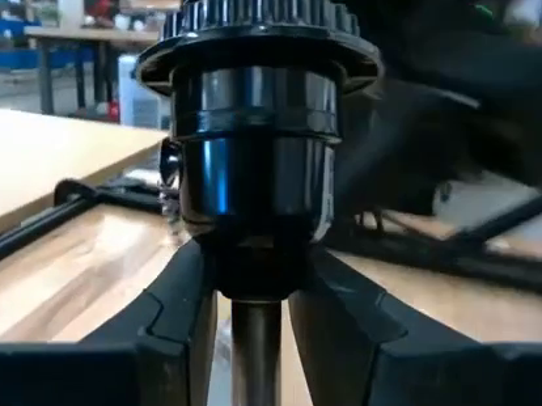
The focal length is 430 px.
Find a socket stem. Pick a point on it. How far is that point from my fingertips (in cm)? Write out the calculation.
Where the fingertips would meet: pixel (252, 255), depth ≈ 11.0 cm
Socket stem: pixel (257, 343), depth ≈ 9.7 cm
Forward = object depth - fingertip depth = 9.7 - 11.0 = -1.3 cm
Right of the fingertips ≈ 0.0 cm
Down from the fingertips ≈ 1.8 cm
Distance = √(forward² + right² + down²) = √((-1.3)² + 0.0² + 1.8²) = 2.2 cm
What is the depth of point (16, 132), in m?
1.073
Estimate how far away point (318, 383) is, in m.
0.082
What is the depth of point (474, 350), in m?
0.040
